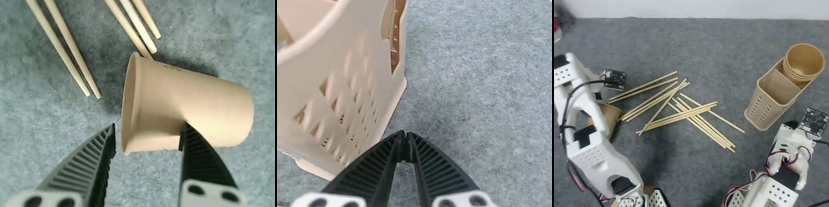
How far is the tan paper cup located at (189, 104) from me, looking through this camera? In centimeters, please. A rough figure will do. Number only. 13
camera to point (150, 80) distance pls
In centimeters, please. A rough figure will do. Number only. 12
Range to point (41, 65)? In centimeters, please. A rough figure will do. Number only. 18
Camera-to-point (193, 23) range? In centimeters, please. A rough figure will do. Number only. 16
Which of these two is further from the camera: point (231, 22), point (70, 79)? point (70, 79)
